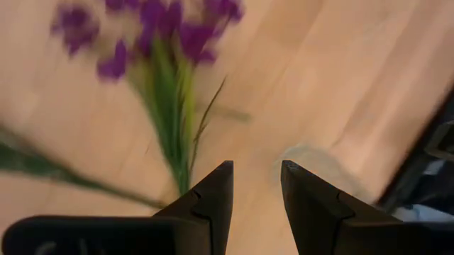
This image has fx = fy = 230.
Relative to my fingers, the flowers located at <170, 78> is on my left.
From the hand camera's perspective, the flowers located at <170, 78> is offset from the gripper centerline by 2.6 cm up.
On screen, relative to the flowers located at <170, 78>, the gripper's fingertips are lower.
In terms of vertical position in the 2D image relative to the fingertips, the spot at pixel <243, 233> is further down.
